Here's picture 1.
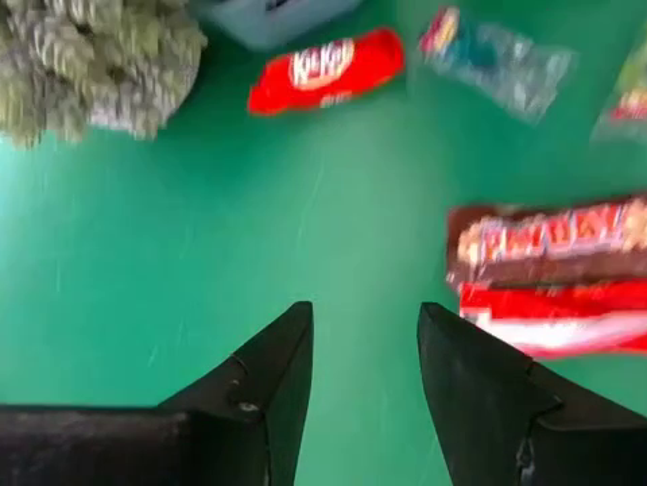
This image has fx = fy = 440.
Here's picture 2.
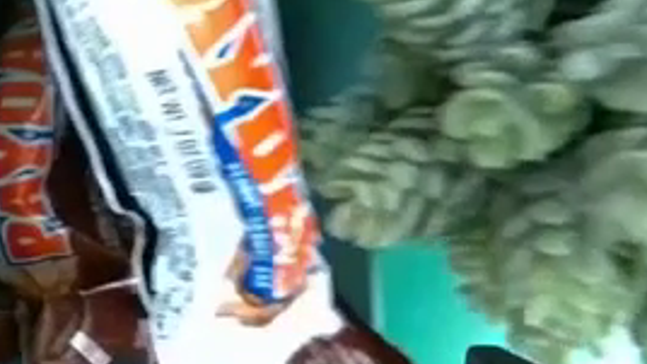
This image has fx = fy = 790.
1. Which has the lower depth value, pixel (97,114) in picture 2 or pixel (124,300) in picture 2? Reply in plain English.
Pixel (97,114) in picture 2 sits closer.
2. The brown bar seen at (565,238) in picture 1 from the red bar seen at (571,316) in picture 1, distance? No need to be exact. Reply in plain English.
About 0.03 m, straight-line.
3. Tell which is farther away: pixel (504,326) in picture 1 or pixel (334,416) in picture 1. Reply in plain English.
Pixel (334,416) in picture 1.
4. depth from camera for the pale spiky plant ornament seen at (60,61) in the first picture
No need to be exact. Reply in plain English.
Roughly 0.16 m.
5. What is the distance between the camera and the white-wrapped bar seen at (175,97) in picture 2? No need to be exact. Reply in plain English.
Depth: 0.12 m.
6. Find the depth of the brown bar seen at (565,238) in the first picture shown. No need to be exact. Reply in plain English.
Depth: 0.19 m.
